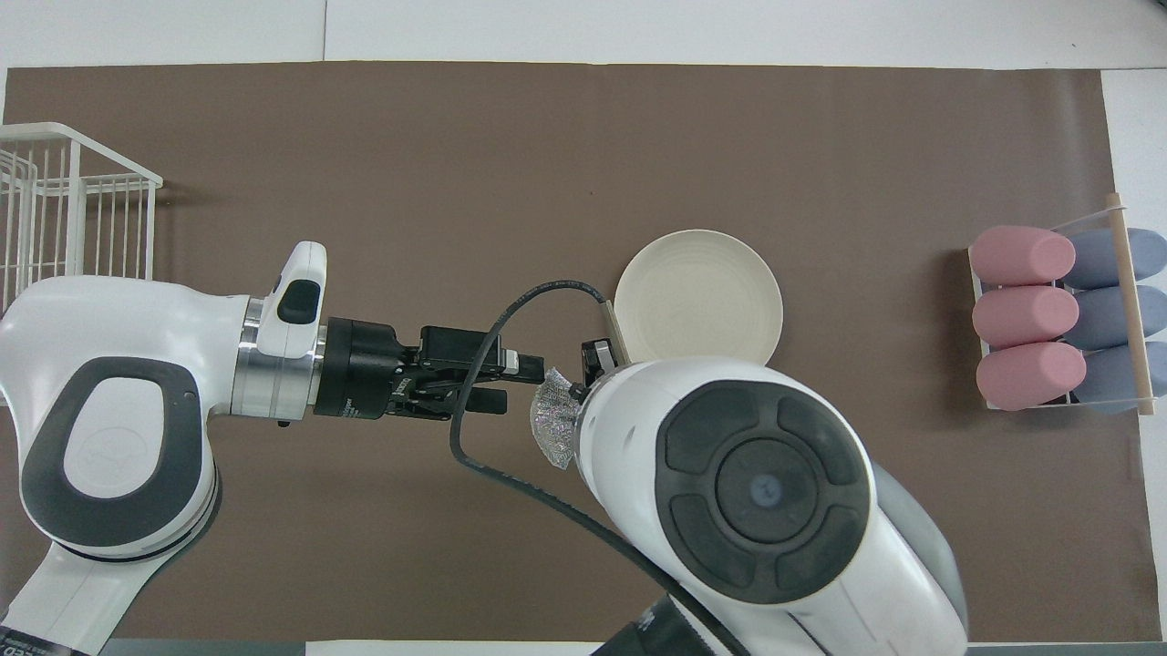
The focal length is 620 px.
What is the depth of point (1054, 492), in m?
0.840
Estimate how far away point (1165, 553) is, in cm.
81.8
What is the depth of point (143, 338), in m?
0.387
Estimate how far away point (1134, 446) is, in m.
0.842
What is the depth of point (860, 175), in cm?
88.3
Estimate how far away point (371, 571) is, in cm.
81.8
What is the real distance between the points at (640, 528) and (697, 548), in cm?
2.3
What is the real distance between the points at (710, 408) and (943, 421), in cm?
78.6
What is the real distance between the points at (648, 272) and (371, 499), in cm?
48.2
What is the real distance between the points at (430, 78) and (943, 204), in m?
0.746
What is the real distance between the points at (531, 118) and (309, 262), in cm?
55.1
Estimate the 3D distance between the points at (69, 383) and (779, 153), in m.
0.827
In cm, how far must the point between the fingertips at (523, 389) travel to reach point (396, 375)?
11.3
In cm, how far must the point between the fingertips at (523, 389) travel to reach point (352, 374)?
14.5
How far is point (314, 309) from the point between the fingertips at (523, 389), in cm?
18.4
